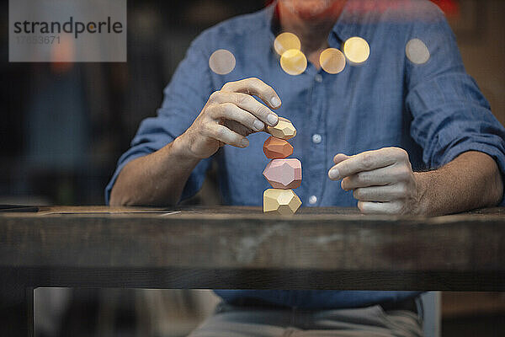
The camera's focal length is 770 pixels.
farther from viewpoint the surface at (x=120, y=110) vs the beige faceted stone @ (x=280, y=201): the surface at (x=120, y=110)
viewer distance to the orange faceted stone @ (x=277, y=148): 3.9 ft
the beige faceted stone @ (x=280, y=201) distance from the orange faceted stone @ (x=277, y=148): 0.3 ft
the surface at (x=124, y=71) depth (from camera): 4.9 ft
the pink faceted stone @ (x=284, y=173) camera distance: 3.9 ft
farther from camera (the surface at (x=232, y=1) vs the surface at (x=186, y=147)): the surface at (x=232, y=1)
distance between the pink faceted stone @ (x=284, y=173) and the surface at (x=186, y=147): 0.7 ft
